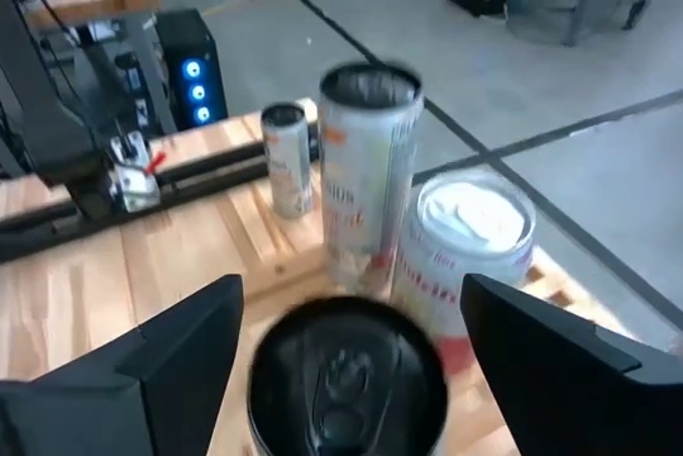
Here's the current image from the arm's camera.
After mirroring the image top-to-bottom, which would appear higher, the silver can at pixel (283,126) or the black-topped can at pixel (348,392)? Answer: the black-topped can
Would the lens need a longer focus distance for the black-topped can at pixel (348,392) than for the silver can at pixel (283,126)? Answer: no
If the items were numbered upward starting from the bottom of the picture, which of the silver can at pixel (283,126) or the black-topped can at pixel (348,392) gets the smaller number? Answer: the black-topped can
